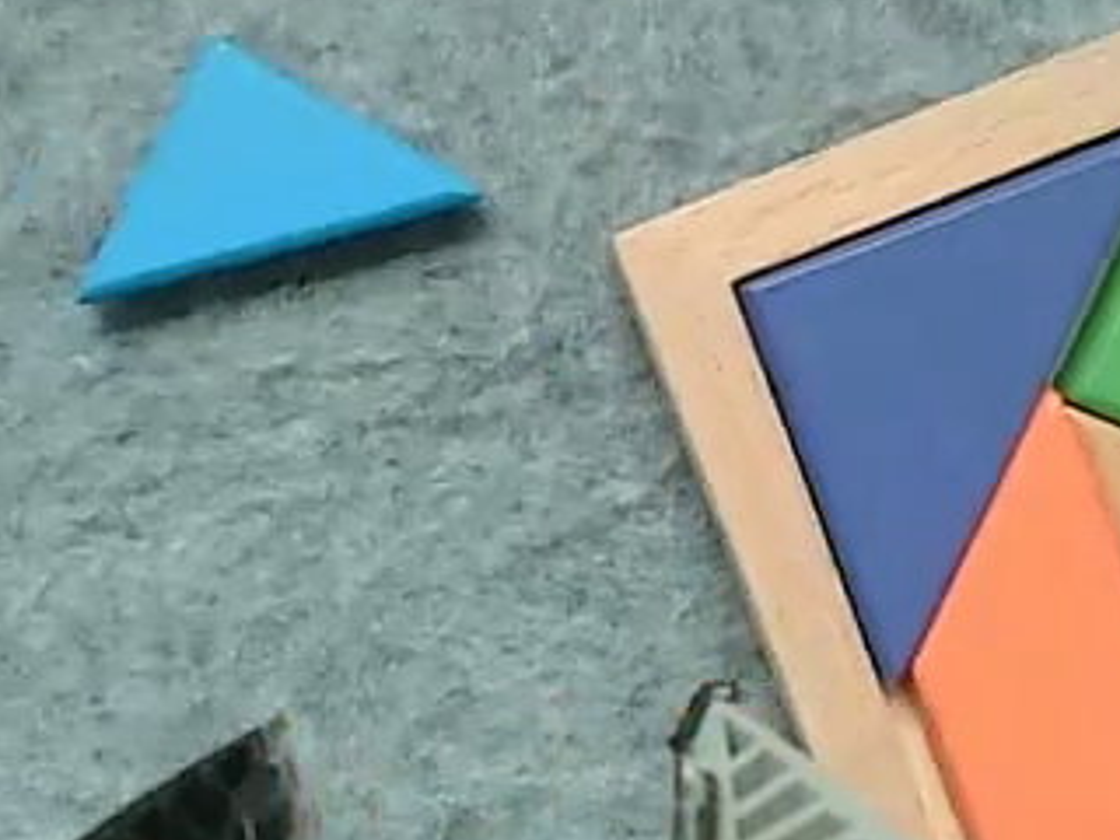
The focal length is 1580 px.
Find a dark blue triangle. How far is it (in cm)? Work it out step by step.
Location: (915, 344)
Opposite edges: (764, 275), (1030, 408)
Size in pixels = sqrt((1030 - 764)^2 + (408 - 275)^2) = 297 px
True size: about 3.2 cm
Depth = focal length * true size / size in pixels = 1580 * 3.2 / 297 = 17.0 cm
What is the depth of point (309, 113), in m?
0.175
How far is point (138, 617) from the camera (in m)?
0.193
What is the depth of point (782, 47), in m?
0.179
